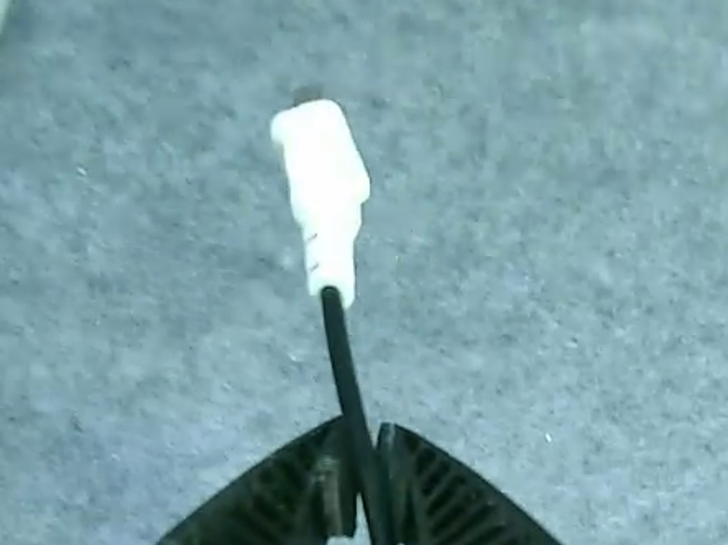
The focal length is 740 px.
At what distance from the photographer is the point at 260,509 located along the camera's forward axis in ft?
0.342

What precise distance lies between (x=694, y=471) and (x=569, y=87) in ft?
0.410

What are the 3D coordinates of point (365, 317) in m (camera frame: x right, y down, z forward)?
(0.000, 0.013, 0.215)

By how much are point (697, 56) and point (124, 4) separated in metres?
0.143

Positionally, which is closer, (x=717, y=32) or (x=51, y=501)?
(x=717, y=32)

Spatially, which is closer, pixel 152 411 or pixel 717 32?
pixel 717 32

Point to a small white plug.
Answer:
(317,186)

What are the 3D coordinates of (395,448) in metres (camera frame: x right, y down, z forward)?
(0.005, 0.029, 0.120)

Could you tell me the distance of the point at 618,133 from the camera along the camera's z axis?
19.1 centimetres

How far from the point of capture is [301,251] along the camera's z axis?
0.689ft

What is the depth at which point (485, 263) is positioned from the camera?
8.11 inches

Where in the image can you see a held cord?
(349, 360)

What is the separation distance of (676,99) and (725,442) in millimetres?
106

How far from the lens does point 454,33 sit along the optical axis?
0.187 metres

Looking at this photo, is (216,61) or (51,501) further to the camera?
(51,501)

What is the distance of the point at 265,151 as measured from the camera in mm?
201

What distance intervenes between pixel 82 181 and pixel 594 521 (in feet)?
0.605

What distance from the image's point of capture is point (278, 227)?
0.682 ft

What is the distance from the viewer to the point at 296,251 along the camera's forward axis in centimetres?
21.0
